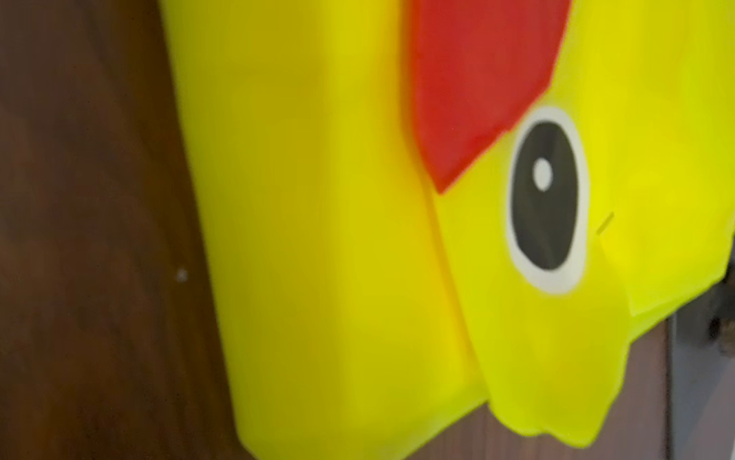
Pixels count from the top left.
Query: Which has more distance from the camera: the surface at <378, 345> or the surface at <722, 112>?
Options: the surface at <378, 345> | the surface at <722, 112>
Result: the surface at <722, 112>
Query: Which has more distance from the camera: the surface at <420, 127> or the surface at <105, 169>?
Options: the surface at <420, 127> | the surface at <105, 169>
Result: the surface at <420, 127>
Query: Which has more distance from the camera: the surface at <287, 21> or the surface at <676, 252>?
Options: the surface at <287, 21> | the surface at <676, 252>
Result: the surface at <676, 252>
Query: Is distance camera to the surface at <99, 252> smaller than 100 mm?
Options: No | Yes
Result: Yes
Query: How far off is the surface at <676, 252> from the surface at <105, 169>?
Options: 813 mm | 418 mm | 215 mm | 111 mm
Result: 215 mm
